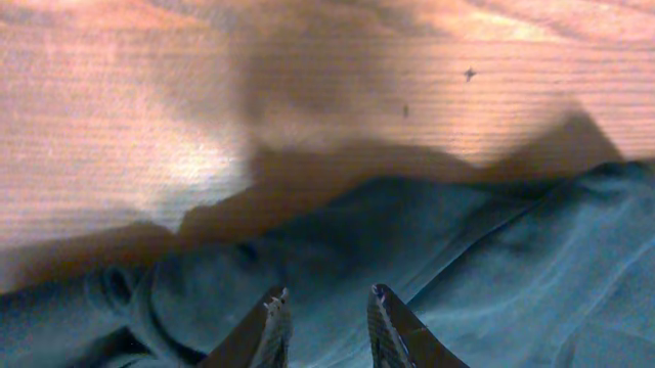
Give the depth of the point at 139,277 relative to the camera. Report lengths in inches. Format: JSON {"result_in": 5.9}
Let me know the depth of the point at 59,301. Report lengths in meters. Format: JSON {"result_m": 0.142}
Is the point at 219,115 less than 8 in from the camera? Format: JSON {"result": true}
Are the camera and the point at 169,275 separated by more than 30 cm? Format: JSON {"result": false}
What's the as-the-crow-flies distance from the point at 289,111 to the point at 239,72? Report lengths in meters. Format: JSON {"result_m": 0.029}
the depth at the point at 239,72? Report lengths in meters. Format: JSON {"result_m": 0.154}
